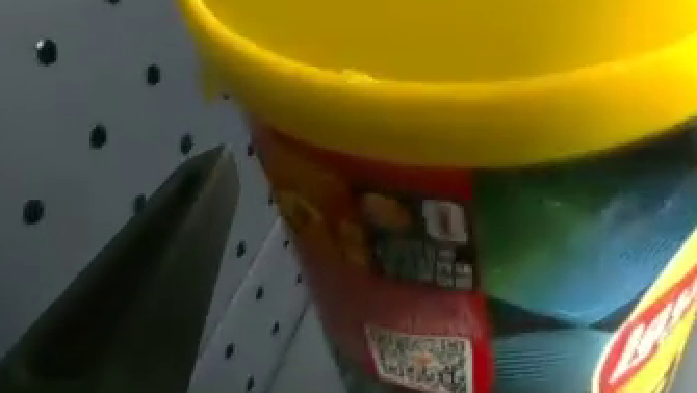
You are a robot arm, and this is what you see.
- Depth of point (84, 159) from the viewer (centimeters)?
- Approximately 17.5 cm
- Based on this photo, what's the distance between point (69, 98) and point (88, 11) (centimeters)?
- Approximately 2.1 cm
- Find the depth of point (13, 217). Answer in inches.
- Approximately 6.2 in
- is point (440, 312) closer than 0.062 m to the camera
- No
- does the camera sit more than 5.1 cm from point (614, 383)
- Yes
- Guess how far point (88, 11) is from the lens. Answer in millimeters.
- Approximately 170 mm
